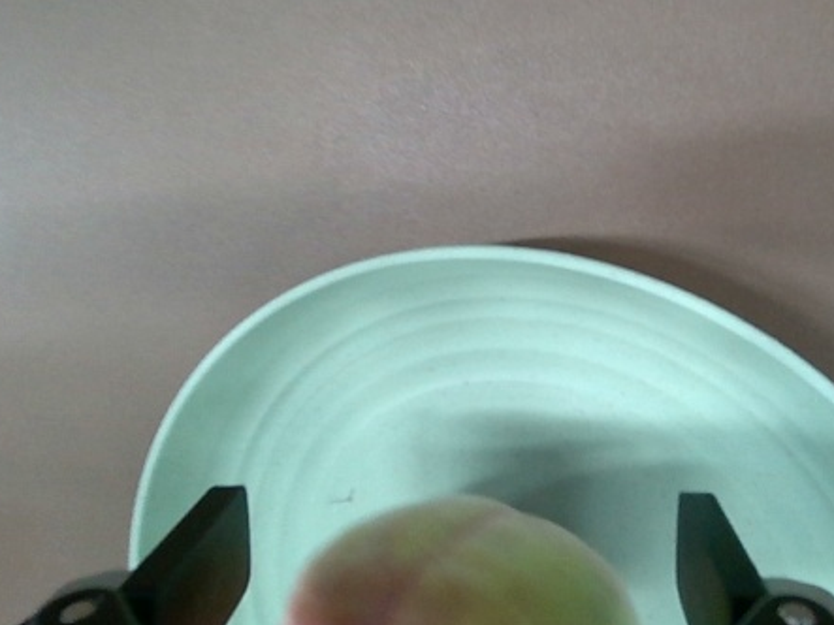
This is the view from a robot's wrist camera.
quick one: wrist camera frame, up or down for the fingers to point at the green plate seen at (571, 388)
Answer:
Up.
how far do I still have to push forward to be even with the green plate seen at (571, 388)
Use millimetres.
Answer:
26 millimeters.
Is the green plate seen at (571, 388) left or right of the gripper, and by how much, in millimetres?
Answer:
25 millimeters to the right.
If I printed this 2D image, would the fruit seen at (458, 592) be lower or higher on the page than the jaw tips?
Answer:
In the 2D image, the fruit seen at (458, 592) appears lower than the jaw tips.
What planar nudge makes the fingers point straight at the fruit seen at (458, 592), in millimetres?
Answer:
1 millimeter to the left; 3 millimeters down.
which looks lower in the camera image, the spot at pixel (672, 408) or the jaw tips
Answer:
In the camera image, the jaw tips appear lower than the spot at pixel (672, 408).
